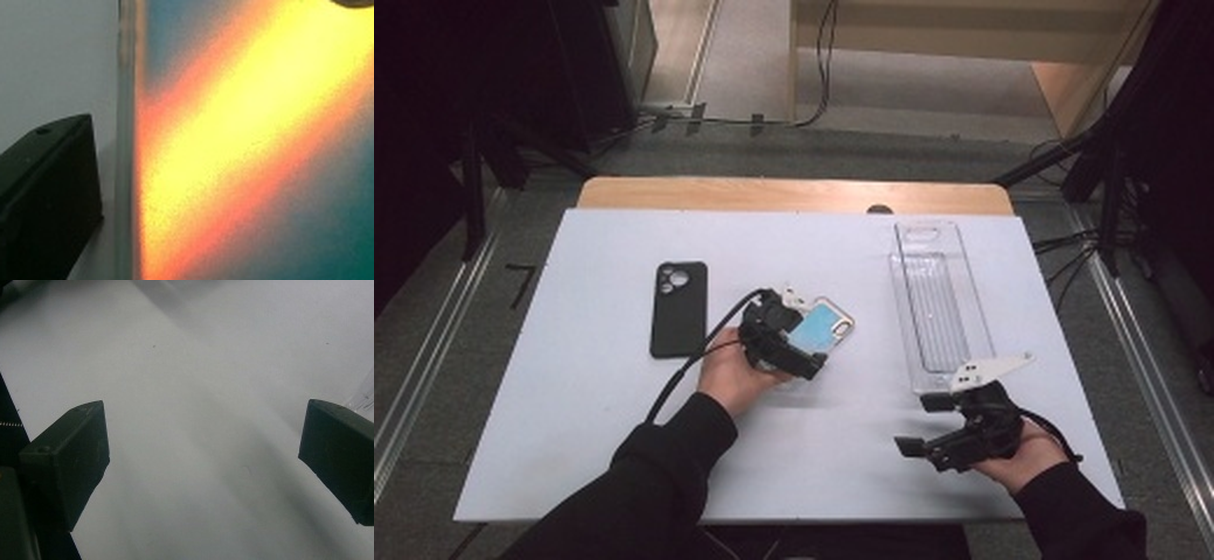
The range from the camera to the case at (280, 170) is 10.1 cm.
The estimated depth of pixel (21, 0) from the camera is 12.3 cm.
Between pixel (60, 176) and pixel (125, 39), the more distant from the lens is pixel (125, 39).
Pixel (362, 21) appears at a camera distance of 11.1 cm.
The distance between the lens and pixel (338, 168) is 10.0 cm.
The distance from pixel (362, 21) to the case at (280, 170) is 4.6 cm.
The distance between the lens and pixel (209, 68) is 11.1 cm.
